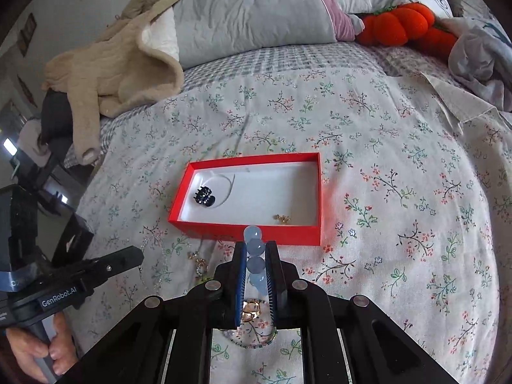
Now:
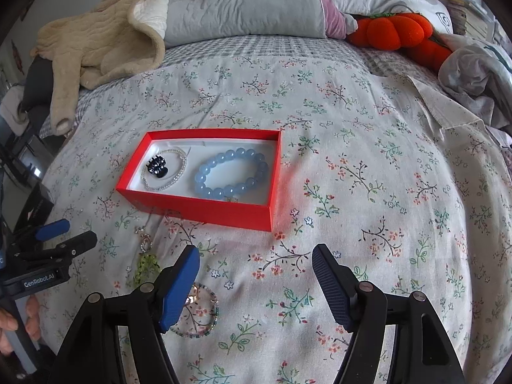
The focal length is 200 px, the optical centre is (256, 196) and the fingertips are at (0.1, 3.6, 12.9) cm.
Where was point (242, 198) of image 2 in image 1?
[291, 218]
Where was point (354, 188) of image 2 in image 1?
[388, 197]
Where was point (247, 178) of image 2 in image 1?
[294, 199]
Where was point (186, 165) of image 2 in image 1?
[233, 192]
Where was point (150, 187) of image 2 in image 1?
[200, 216]
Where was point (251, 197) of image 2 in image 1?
[301, 218]
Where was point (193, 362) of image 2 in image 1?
[257, 369]
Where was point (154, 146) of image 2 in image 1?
[198, 175]
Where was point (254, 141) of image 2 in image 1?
[296, 163]
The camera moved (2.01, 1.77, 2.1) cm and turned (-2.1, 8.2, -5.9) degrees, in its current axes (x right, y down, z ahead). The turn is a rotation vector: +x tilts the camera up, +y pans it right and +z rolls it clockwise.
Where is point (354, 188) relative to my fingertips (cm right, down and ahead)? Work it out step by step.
Match in image 1: (388, 197)
Lens distortion: too large to triangulate
Estimated depth ≈ 21.9 cm
Right of the camera ≈ 11.7 cm
Down from the camera ≈ -0.9 cm
Offset = (right, down, depth) − fingertips = (11.7, -0.9, 21.9) − (0.1, 3.6, 12.9) = (11.6, -4.5, 9.0) cm
Between the fingers? no
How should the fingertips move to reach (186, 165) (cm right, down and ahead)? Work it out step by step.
Match in image 1: (233, 192)
Lens distortion: too large to triangulate
Estimated depth ≈ 22.1 cm
Right of the camera ≈ -8.1 cm
Down from the camera ≈ -3.6 cm
Offset = (right, down, depth) − fingertips = (-8.1, -3.6, 22.1) − (0.1, 3.6, 12.9) = (-8.2, -7.2, 9.2) cm
Between the fingers? no
